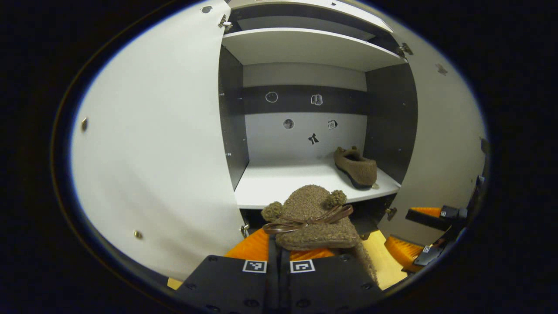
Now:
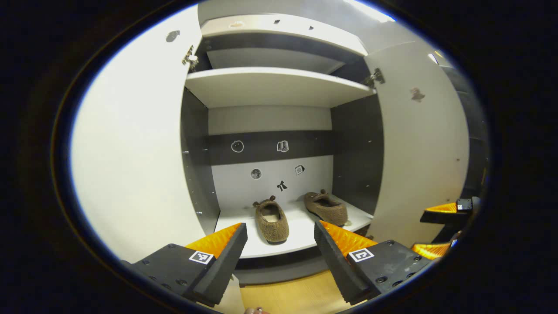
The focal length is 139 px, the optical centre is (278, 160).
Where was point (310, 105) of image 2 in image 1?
[345, 65]
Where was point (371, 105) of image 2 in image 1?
[404, 73]
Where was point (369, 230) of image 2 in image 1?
[395, 199]
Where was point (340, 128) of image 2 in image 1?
[374, 91]
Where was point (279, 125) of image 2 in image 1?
[314, 80]
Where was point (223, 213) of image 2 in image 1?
[252, 162]
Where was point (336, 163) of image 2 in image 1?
[369, 123]
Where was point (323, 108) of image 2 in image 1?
[358, 71]
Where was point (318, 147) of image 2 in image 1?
[352, 106]
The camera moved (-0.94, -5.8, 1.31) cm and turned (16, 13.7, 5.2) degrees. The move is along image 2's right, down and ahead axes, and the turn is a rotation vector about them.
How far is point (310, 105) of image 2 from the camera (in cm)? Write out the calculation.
In image 1: (345, 65)
Lens distortion: too large to triangulate
Depth ≈ 50.2 cm
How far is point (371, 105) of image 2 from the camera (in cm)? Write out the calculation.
In image 1: (404, 73)
Lens distortion: too large to triangulate
Depth ≈ 32.1 cm
